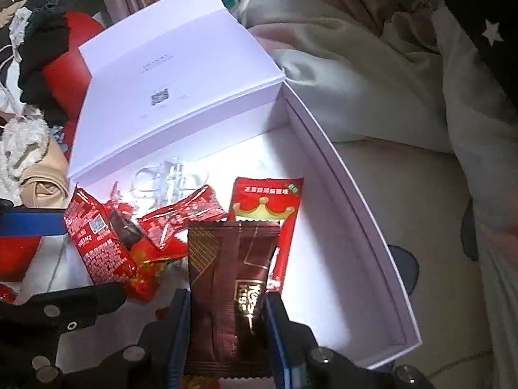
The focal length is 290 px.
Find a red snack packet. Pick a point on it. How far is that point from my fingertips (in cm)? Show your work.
Where the fingertips would meet: pixel (226, 294), depth ≈ 12.9 cm
Red snack packet: pixel (165, 221), depth ≈ 23.4 cm
Ahead = object depth - fingertip depth = 23.4 - 12.9 = 10.5 cm
Right of the fingertips ≈ -4.9 cm
Down from the fingertips ≈ -3.0 cm
Total distance = sqrt(ahead^2 + right^2 + down^2) = sqrt(10.5^2 + (-4.9)^2 + (-3.0)^2) = 12.0 cm
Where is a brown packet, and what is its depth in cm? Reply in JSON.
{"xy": [228, 254], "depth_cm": 11.7}
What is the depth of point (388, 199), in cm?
19.2
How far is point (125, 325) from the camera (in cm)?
21.9
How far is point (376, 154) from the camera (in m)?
0.208
